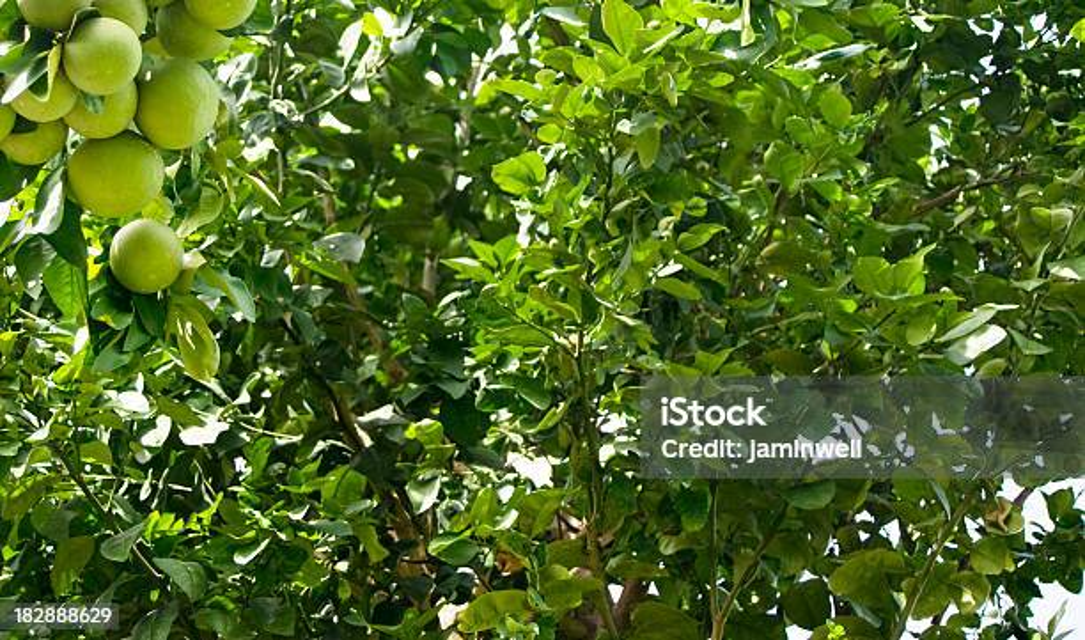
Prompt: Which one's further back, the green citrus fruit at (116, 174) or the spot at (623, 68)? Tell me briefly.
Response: That would be the spot at (623, 68).

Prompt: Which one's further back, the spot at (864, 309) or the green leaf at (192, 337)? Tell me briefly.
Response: That would be the spot at (864, 309).

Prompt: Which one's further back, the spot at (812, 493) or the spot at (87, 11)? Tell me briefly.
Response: That would be the spot at (812, 493).

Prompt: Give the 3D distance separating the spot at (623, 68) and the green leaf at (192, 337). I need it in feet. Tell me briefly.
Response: approx 2.7 ft

